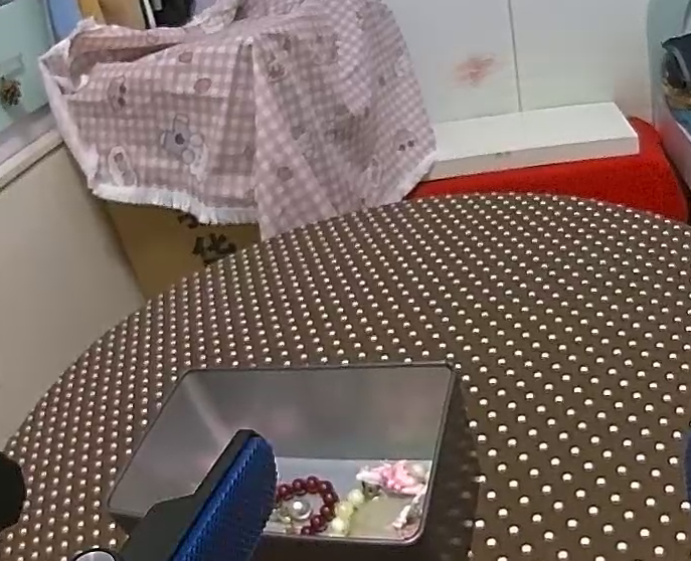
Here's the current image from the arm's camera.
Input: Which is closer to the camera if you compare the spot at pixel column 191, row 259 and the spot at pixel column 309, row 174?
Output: spot at pixel column 309, row 174
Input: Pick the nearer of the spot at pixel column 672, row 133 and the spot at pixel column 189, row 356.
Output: spot at pixel column 189, row 356
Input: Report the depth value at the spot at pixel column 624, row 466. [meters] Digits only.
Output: 0.269
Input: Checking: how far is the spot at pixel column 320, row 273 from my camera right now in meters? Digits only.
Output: 0.507
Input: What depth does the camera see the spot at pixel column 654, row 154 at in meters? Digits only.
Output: 1.357
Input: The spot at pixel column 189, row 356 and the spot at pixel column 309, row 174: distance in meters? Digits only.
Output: 0.643
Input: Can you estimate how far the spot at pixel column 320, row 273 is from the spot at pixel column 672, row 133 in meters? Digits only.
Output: 1.290
